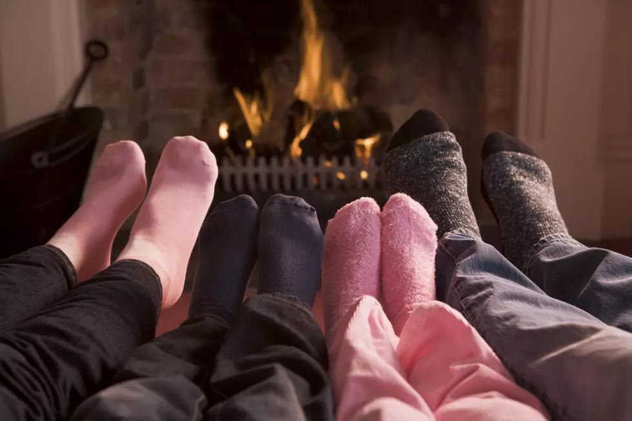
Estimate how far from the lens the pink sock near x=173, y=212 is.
Roughly 107 centimetres.
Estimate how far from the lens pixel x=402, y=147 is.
Roughly 122 centimetres.
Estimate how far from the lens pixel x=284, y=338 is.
Roughly 73 centimetres.
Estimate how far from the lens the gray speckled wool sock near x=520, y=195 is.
Roughly 107 centimetres.
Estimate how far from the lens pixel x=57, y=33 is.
Roughly 156 centimetres.
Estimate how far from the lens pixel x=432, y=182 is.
Roughly 112 centimetres.
